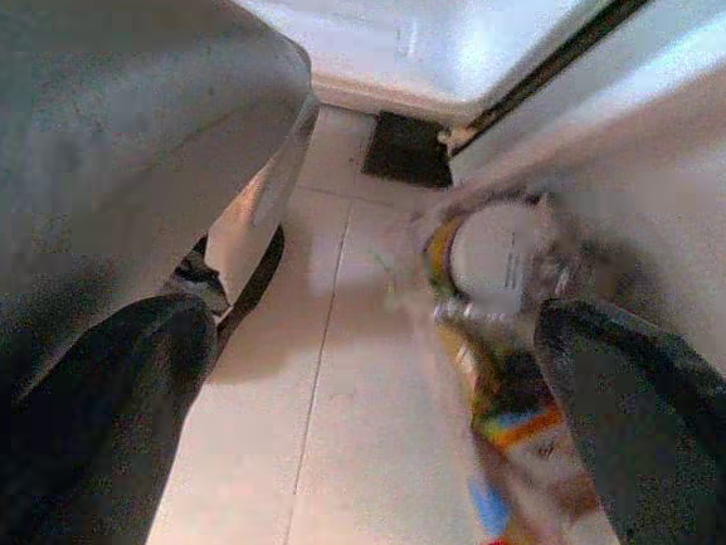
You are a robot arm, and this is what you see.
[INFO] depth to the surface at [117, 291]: 0.09 metres
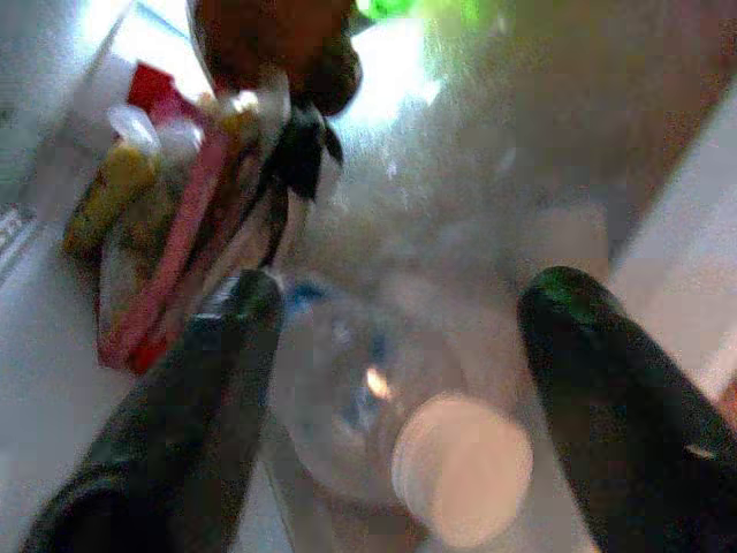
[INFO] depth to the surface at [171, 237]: 0.30 metres
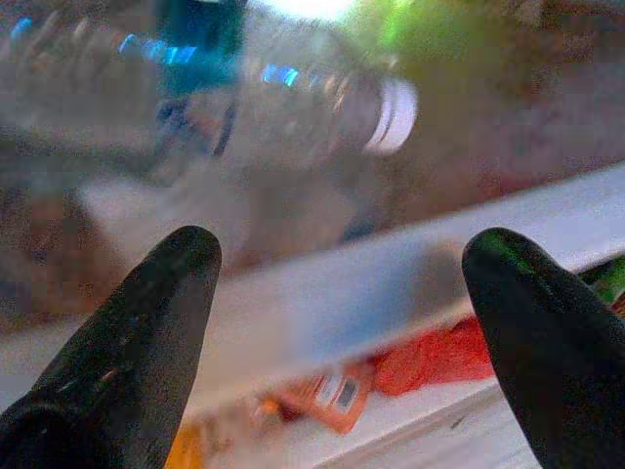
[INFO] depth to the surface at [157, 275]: 0.07 metres
